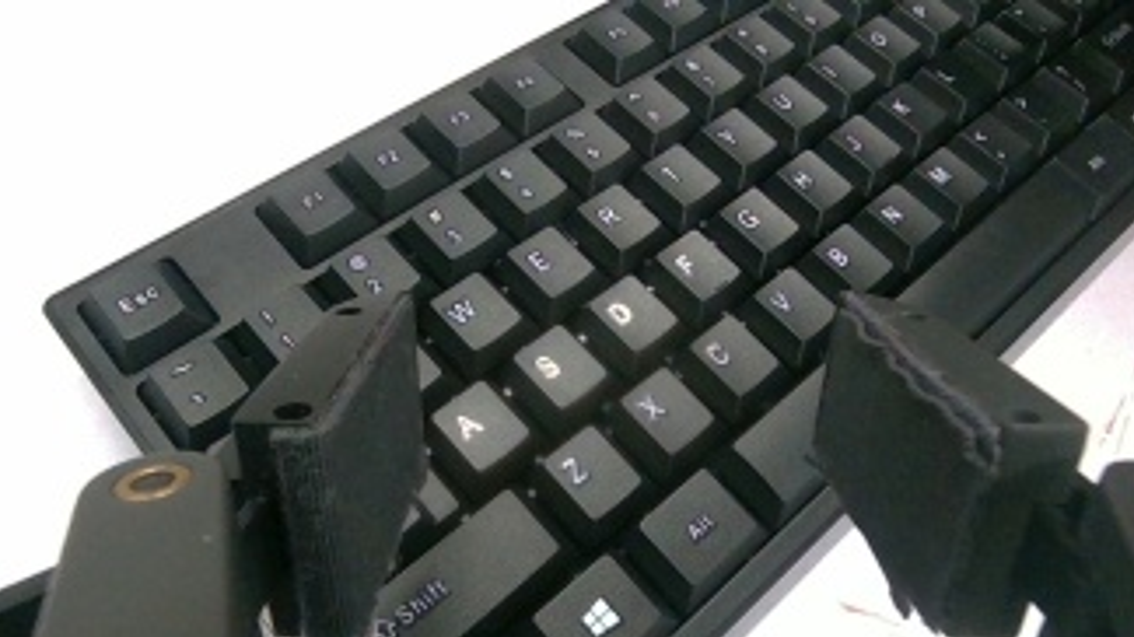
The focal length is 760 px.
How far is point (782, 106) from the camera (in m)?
0.176
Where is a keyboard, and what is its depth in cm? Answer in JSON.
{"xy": [712, 162], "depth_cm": 17.1}
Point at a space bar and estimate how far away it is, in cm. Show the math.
Position in the image: (985, 271)
Opposite edges: (977, 228), (1032, 283)
Apparent span = √((1032 - 977)² + (283 - 228)²) = 78 px
Actual span ≈ 1.7 cm
Distance from the camera = focal length · actual span / apparent span = 760 · 1.7 / 78 = 16.6 cm
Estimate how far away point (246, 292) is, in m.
0.146
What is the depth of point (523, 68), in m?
0.174
